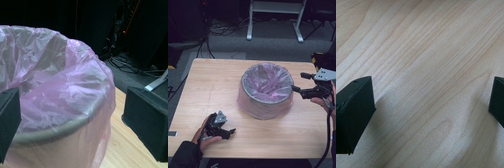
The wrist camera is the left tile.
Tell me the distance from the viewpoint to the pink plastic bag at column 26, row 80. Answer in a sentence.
The pink plastic bag at column 26, row 80 appears at a camera distance of 0.253 metres.
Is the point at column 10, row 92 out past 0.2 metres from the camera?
no
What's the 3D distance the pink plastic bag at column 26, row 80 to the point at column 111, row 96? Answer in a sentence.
The distance of the pink plastic bag at column 26, row 80 from the point at column 111, row 96 is about 0.150 metres.
